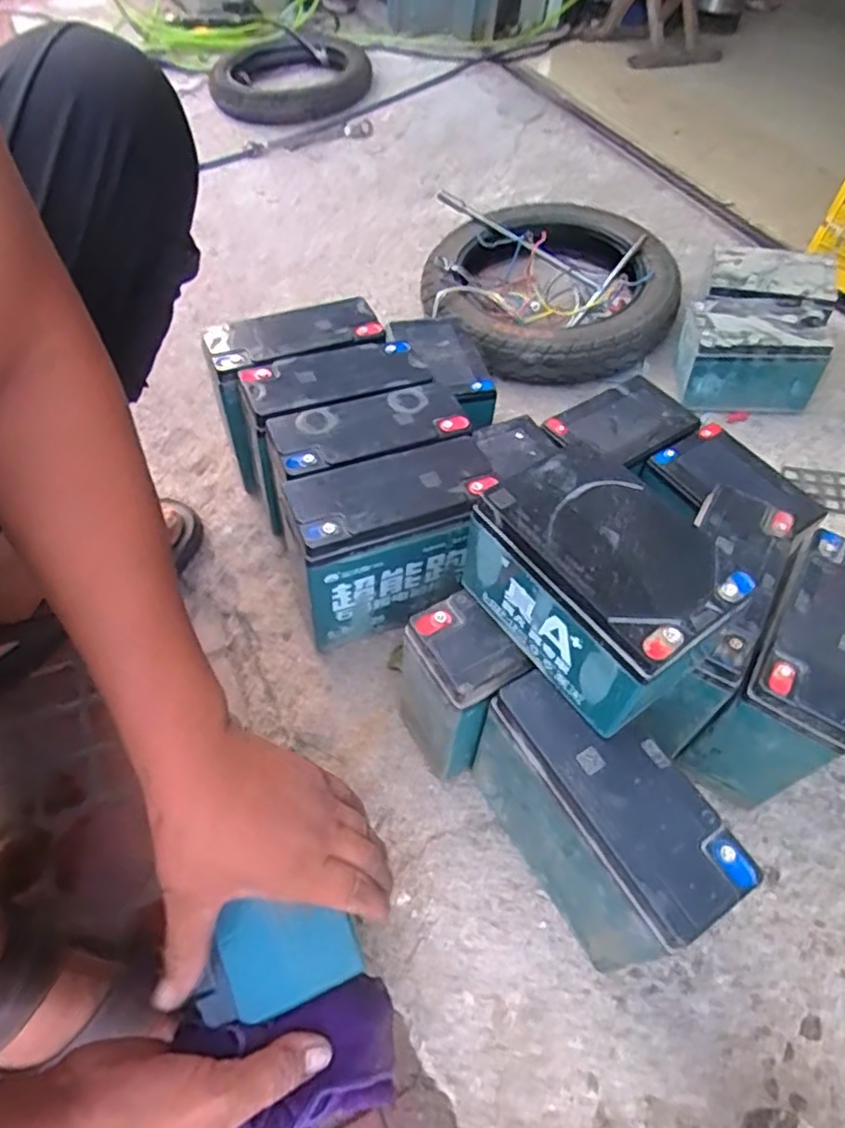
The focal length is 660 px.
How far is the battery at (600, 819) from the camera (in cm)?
47.2
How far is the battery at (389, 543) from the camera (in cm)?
60.0
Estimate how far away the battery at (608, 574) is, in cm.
42.5
